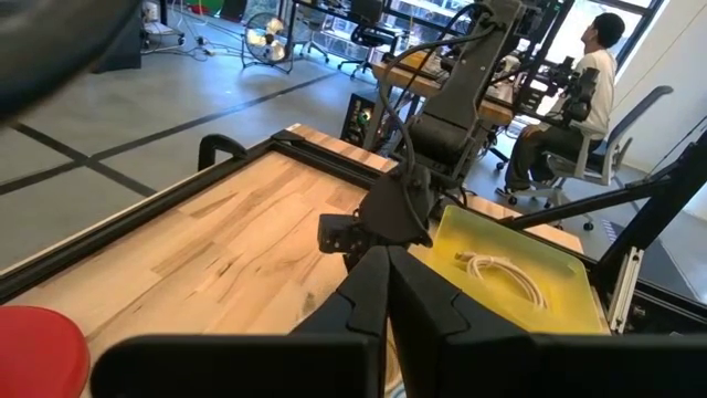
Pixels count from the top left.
In this image, the depth of point (203, 296) is roughly 447mm.
Between point (276, 60) and point (410, 328), the one that comes first in depth is point (410, 328).
The camera is separated from point (138, 327) by 391mm.
Judging by eye, point (506, 43) is 467mm from the camera.
